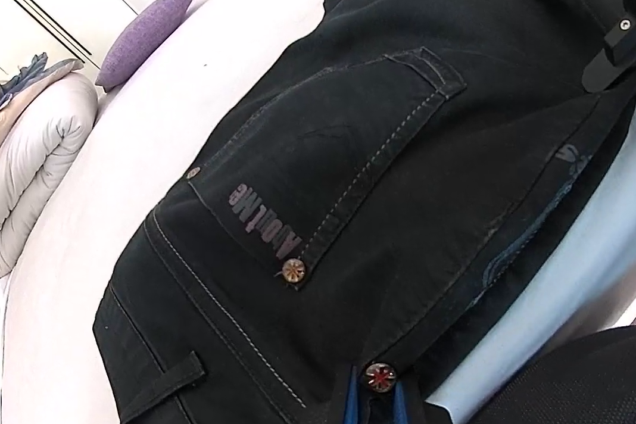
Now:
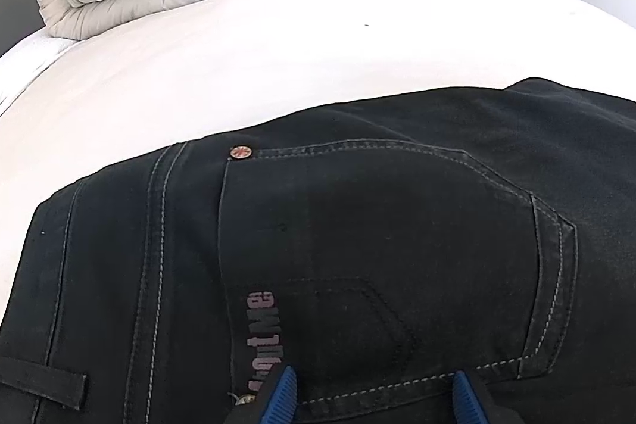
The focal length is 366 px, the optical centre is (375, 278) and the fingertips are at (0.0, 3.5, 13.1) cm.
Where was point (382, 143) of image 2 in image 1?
[274, 100]
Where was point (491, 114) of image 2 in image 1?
[326, 35]
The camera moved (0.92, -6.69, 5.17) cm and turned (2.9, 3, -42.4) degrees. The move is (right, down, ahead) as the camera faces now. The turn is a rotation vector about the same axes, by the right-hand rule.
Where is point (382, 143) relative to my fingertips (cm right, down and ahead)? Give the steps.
In image 1: (274, 100)
Lens distortion: too large to triangulate
Depth by eye ~ 17.7 cm
Right of the camera ~ 0.4 cm
Down from the camera ~ -6.9 cm
Offset = (right, down, depth) - fingertips = (0.4, -6.9, 17.7) - (0.0, 3.5, 13.1) = (0.4, -10.4, 4.6) cm
Between the fingers? no
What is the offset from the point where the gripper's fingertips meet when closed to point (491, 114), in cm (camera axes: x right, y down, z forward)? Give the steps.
In image 1: (326, 35)
Lens distortion: too large to triangulate
Depth by eye ~ 21.4 cm
Right of the camera ~ 7.6 cm
Down from the camera ~ -10.8 cm
Offset = (right, down, depth) - fingertips = (7.6, -10.8, 21.4) - (0.0, 3.5, 13.1) = (7.6, -14.3, 8.3) cm
Between the fingers? no
